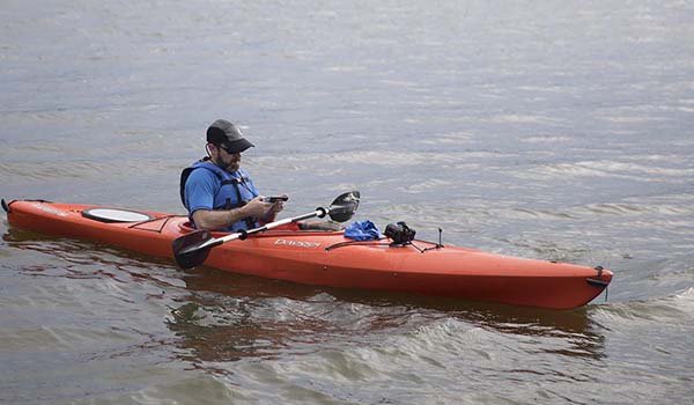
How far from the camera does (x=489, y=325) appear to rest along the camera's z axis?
14.2m

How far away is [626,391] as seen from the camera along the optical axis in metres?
12.4

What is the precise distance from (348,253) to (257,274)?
107cm

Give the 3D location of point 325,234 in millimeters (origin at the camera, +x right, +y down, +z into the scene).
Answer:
(-167, 249, 15883)

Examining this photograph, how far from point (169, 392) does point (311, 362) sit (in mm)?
1148

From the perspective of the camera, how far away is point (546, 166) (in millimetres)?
25969

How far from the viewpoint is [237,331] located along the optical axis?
1410 cm

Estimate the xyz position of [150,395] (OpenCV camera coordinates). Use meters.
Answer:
(-1.17, 1.15, 12.09)

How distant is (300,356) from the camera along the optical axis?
13102 mm

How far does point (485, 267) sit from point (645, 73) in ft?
87.9

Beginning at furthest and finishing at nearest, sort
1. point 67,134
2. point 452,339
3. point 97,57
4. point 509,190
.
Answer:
point 97,57
point 67,134
point 509,190
point 452,339

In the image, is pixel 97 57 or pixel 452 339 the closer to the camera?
pixel 452 339

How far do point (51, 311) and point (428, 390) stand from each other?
3.73 meters

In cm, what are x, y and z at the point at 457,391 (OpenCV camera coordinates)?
(67, 115, 1233)

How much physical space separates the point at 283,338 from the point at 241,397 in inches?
70.3

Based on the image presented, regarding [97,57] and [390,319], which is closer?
[390,319]

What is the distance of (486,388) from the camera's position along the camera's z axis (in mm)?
12383

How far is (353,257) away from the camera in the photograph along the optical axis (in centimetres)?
1521

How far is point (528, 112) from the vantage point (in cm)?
3309

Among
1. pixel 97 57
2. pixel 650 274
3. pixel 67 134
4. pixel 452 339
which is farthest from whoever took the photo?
pixel 97 57

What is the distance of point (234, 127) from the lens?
15734mm

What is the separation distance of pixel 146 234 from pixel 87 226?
1.03 m

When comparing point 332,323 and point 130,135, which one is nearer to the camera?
point 332,323
